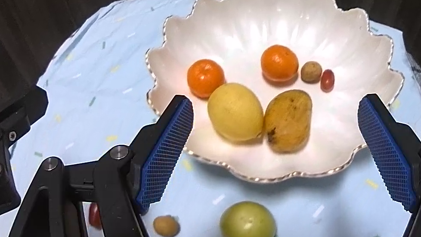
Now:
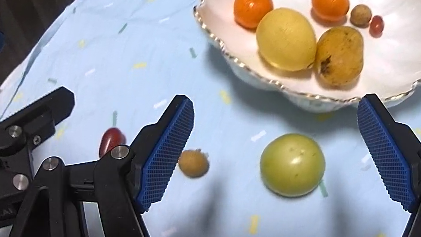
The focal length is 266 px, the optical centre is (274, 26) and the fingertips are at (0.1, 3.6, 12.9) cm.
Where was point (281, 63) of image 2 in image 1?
[231, 135]
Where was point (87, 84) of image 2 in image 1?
[69, 158]
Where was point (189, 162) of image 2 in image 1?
[161, 226]
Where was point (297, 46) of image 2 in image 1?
[243, 123]
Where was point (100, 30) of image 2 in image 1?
[73, 103]
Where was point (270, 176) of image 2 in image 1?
out of view
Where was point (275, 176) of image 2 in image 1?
out of view
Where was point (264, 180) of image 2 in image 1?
out of view
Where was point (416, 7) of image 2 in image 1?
[365, 59]
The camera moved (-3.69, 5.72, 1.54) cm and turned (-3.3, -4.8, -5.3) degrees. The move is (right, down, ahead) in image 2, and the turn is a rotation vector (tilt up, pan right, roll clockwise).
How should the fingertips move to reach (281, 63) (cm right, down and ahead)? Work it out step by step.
Same point in image 1: (231, 135)
Lens distortion: too large to triangulate
Depth by eye ~ 23.8 cm
Right of the camera = (x - centre x) * depth / focal length = (281 - 274) * 23.8 / 266 = 0.6 cm
Down from the camera = (y - centre y) * depth / focal length = (63 - 26) * 23.8 / 266 = 3.3 cm
Offset = (right, down, depth) - fingertips = (0.6, 3.3, 23.8) - (0.1, 3.6, 12.9) = (0.5, -0.3, 10.9) cm
If I closed now, would that point be between the fingertips? no
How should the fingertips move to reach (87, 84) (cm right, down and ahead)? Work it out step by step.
Same point in image 1: (69, 158)
Lens distortion: too large to triangulate
Depth by eye ~ 22.5 cm
Right of the camera ~ -19.8 cm
Down from the camera ~ 6.1 cm
Offset = (right, down, depth) - fingertips = (-19.8, 6.1, 22.5) - (0.1, 3.6, 12.9) = (-19.9, 2.5, 9.6) cm
If I closed now, would that point be between the fingertips? no
